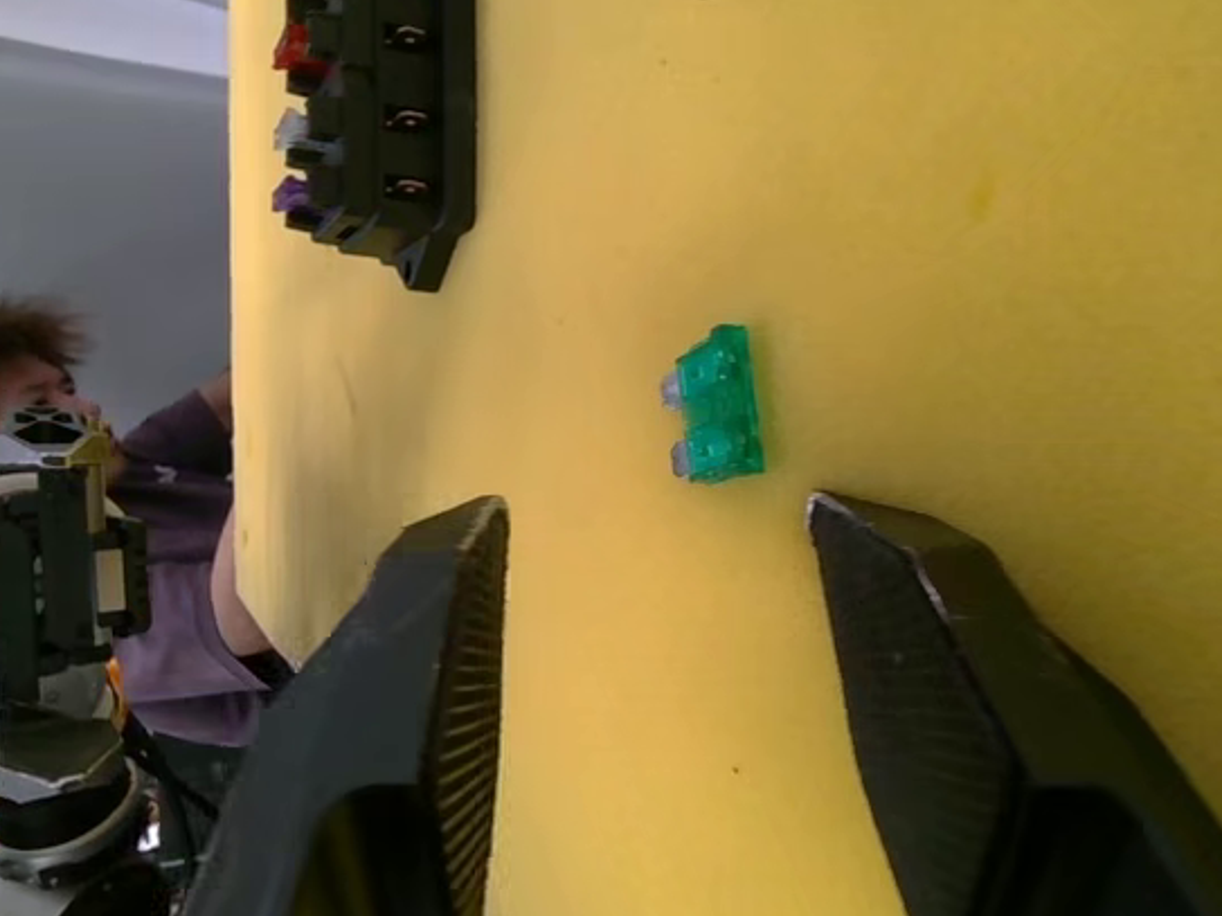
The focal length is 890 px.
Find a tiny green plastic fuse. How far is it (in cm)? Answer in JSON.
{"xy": [710, 388], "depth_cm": 11.0}
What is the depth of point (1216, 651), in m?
0.064
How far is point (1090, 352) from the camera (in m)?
0.071
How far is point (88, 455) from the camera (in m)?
0.231
